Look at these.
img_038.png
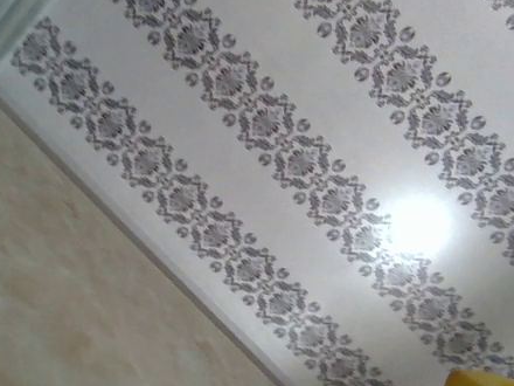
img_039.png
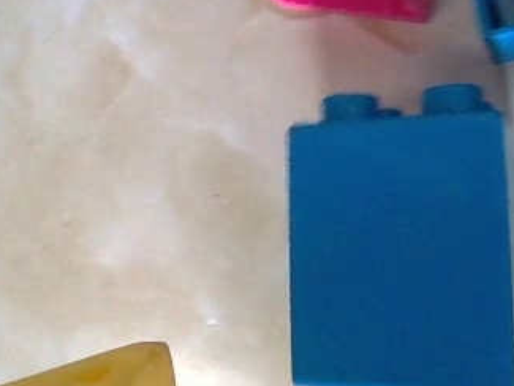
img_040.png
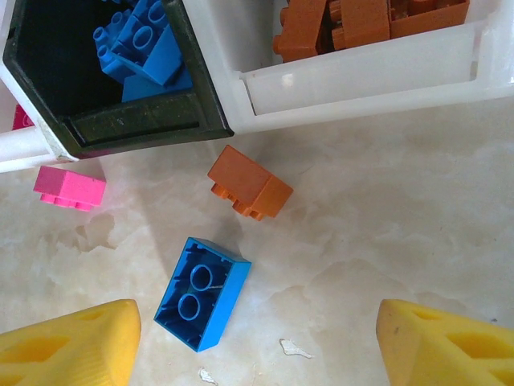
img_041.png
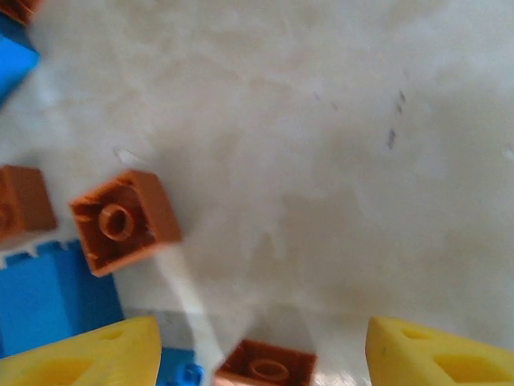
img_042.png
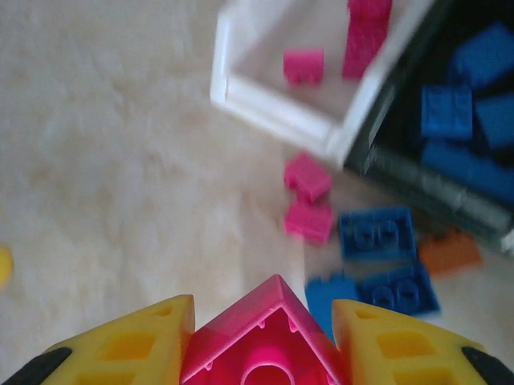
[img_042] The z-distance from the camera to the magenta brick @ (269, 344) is 80 millimetres.
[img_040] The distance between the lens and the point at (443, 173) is 145 millimetres.
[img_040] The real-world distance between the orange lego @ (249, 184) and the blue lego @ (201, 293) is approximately 63 millimetres.
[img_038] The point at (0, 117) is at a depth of 484 millimetres.
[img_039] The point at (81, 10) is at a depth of 151 millimetres.
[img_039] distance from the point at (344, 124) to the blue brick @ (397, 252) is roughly 20 millimetres
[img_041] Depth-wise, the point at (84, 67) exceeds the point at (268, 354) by 33 millimetres.
